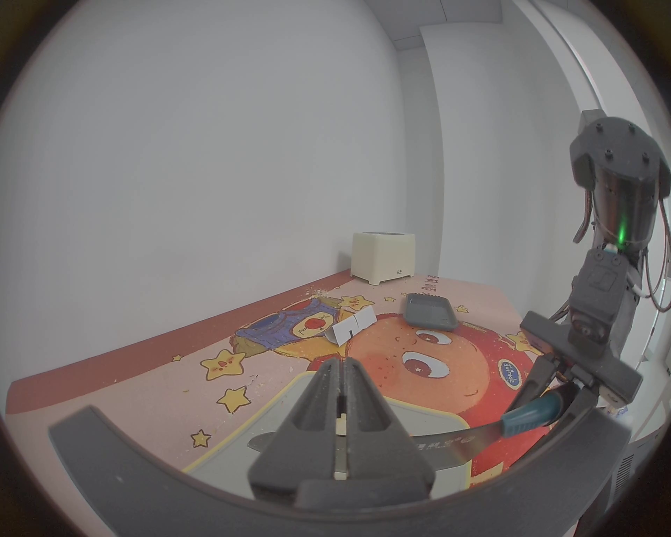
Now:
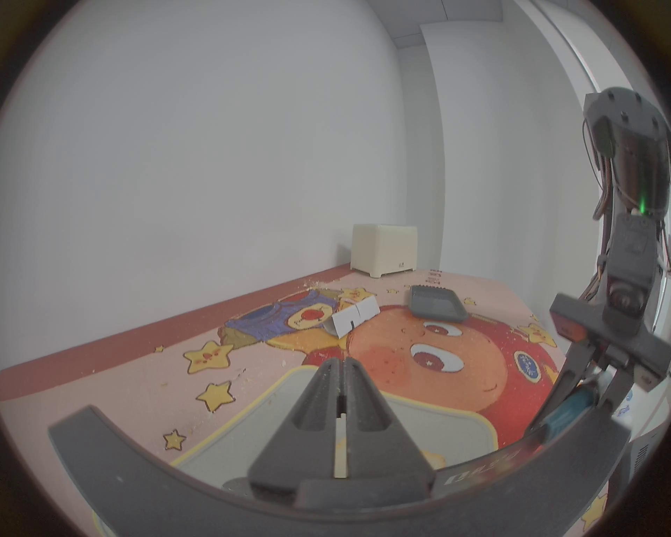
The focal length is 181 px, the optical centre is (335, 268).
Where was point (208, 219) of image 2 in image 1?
[216, 234]
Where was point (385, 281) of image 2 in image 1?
[384, 289]
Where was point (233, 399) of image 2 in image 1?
[249, 401]
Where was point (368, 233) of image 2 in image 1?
[367, 242]
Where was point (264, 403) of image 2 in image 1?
[276, 404]
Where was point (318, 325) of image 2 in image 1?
[320, 334]
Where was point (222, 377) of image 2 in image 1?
[238, 382]
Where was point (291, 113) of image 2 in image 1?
[293, 126]
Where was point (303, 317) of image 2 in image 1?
[306, 326]
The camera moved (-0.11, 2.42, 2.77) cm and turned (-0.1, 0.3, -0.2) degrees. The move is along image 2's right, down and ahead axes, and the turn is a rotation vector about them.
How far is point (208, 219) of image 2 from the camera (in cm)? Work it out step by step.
Same point in image 1: (216, 234)
Lens distortion: too large to triangulate
Estimated depth ≈ 29.3 cm
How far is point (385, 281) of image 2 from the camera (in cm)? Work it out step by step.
Same point in image 1: (384, 289)
Lens distortion: small
Corrected for the turn = (384, 289) rotated by (0.1, -0.3, 0.2) degrees = (383, 289)
Shift in y = 289 − 281 = 8 px, too small to triangulate
Estimated depth ≈ 50.4 cm
